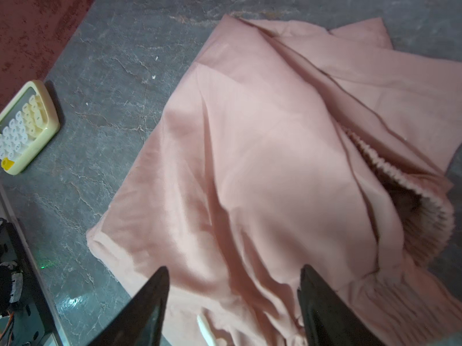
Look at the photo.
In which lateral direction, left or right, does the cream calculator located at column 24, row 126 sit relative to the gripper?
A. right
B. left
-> B. left
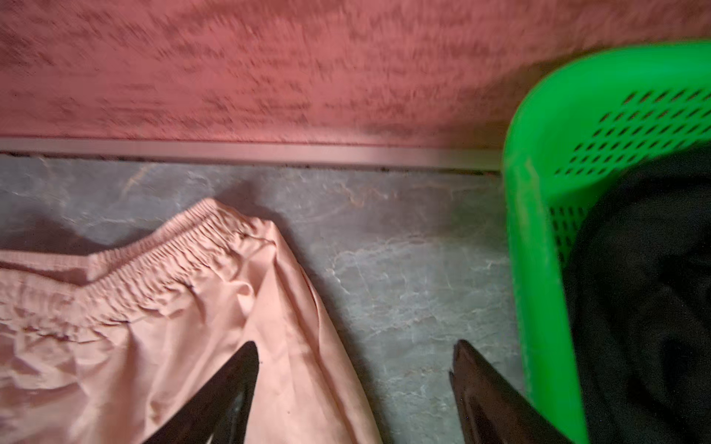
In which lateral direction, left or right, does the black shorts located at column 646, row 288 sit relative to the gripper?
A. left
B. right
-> B. right
